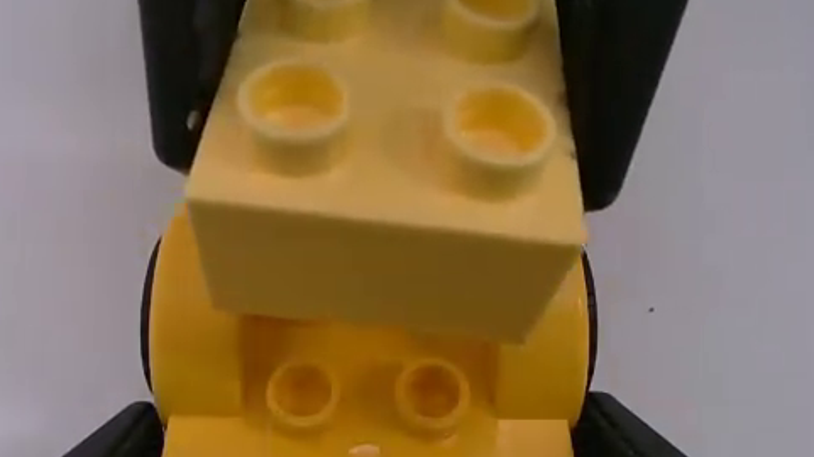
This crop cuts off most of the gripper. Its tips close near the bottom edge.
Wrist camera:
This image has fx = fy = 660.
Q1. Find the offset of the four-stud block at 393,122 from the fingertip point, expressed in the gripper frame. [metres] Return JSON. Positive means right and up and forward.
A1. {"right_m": 0.002, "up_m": 0.053, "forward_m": -0.016}

